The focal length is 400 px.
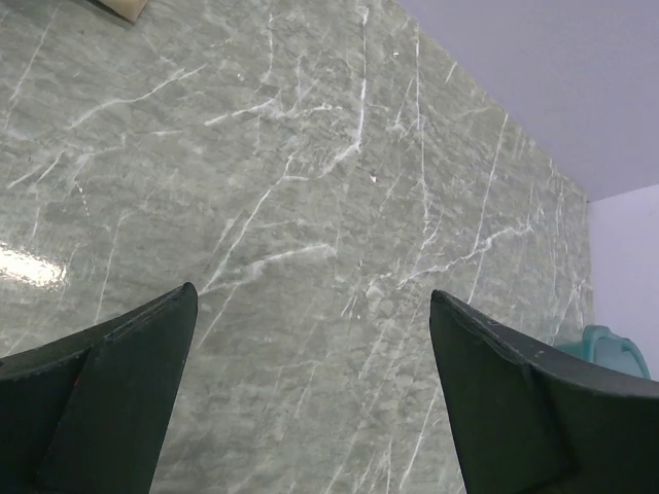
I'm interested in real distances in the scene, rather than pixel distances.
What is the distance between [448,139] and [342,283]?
0.986 ft

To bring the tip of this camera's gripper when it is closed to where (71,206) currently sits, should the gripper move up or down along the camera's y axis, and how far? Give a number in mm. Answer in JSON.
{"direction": "up", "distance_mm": 47}

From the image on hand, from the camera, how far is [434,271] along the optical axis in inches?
19.40

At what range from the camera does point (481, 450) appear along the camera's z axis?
0.10m

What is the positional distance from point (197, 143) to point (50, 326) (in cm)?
17.3

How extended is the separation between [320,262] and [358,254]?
5.2 centimetres

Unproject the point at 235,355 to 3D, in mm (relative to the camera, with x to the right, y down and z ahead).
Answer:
(-74, 84, 320)

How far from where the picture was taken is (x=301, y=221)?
38.4 cm

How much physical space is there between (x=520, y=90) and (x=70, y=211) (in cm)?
67.5

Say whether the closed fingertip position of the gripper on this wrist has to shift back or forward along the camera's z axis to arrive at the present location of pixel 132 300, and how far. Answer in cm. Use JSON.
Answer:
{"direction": "forward", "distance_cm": 13.2}

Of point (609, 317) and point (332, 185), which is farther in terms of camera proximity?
point (609, 317)

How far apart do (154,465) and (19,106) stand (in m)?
0.27

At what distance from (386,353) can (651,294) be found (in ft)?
2.07

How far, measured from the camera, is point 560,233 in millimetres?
749

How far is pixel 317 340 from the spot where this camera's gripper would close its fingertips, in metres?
0.23

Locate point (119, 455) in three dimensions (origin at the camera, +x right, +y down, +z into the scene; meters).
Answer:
(-0.050, 0.049, 0.096)

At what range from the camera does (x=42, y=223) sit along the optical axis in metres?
0.26

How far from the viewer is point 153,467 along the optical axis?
11.2cm

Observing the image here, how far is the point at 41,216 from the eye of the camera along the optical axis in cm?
25.8

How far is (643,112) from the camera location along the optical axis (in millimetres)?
658

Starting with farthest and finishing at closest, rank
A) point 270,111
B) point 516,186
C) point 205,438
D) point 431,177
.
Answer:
1. point 516,186
2. point 431,177
3. point 270,111
4. point 205,438

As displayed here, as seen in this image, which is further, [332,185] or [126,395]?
[332,185]

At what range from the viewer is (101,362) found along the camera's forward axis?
0.09 m

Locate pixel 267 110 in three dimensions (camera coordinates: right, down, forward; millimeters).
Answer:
(-58, -133, 386)

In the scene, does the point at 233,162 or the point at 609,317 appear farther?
the point at 609,317

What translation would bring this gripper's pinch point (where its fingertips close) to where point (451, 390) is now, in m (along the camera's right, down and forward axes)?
(0.044, 0.026, -0.025)

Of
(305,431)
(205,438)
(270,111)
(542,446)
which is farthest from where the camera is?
(270,111)
